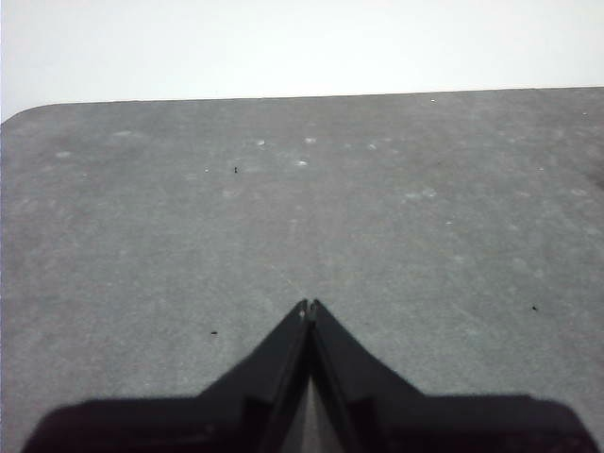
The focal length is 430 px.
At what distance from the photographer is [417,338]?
0.275 meters

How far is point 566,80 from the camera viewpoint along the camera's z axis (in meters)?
0.754

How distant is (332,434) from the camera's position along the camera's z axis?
89 millimetres

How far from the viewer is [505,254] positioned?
0.351 metres

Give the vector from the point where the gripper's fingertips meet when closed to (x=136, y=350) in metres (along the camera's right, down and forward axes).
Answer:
(-0.108, 0.050, 0.136)

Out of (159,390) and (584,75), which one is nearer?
(159,390)

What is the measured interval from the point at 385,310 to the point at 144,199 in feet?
0.880

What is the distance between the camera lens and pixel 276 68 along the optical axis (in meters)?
0.690

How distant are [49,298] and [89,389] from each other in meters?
0.096

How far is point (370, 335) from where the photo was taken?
10.91 inches

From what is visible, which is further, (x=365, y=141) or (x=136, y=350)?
(x=365, y=141)

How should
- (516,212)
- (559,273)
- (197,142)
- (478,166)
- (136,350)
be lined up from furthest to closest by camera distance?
1. (197,142)
2. (478,166)
3. (516,212)
4. (559,273)
5. (136,350)

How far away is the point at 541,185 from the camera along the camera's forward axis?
45.1 centimetres

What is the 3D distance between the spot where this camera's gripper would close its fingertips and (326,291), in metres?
0.182

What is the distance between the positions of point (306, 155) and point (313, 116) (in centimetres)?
14.0

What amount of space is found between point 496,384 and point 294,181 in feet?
0.933

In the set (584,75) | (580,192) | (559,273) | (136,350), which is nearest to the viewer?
(136,350)

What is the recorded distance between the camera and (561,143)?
1.796ft

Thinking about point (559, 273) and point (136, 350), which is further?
point (559, 273)

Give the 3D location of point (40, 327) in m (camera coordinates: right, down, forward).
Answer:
(-0.178, 0.066, 0.285)

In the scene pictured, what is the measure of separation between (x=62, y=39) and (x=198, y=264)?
0.509 metres

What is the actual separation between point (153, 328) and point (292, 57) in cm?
52.9

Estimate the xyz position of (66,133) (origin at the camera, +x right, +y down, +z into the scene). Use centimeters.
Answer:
(-32.6, -12.6, 57.9)

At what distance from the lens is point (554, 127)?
597 mm

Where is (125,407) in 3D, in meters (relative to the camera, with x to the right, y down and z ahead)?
(-0.024, 0.023, 0.056)

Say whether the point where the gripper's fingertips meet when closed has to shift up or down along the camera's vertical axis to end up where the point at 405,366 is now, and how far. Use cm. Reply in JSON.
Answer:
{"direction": "down", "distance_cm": 5.6}

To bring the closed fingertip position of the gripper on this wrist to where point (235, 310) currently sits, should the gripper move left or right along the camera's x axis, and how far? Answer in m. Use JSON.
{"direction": "left", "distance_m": 0.051}
